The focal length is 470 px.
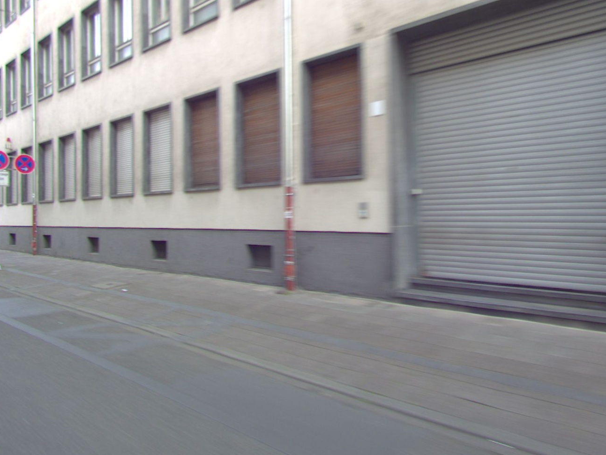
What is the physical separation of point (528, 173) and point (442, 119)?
1.44 m

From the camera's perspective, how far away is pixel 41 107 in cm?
1643

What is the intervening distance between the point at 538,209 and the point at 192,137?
24.3 ft

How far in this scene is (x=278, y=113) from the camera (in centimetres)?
852

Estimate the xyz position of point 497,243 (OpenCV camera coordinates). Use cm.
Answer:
(258, 20, 603)

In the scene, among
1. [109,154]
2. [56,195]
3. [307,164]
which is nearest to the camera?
[307,164]

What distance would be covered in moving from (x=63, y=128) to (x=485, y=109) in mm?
13669

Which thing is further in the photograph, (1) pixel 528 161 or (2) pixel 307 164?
(2) pixel 307 164

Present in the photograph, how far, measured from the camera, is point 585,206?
17.5 ft

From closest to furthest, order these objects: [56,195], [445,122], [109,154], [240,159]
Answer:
[445,122] → [240,159] → [109,154] → [56,195]

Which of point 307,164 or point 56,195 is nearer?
point 307,164

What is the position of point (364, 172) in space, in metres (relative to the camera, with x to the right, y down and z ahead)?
(0.94, -0.81, 6.95)

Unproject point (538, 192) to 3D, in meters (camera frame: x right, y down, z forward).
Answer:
(2.94, -0.43, 5.64)

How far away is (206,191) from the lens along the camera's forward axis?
390 inches

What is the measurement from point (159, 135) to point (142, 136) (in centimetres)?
50

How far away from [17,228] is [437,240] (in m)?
17.3

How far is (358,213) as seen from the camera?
712 centimetres

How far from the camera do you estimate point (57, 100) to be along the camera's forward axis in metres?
15.4

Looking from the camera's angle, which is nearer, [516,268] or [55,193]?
[516,268]

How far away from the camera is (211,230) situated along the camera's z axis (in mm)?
9770

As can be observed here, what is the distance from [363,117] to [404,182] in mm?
1267

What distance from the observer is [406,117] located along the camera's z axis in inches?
266

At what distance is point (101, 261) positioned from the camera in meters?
13.4
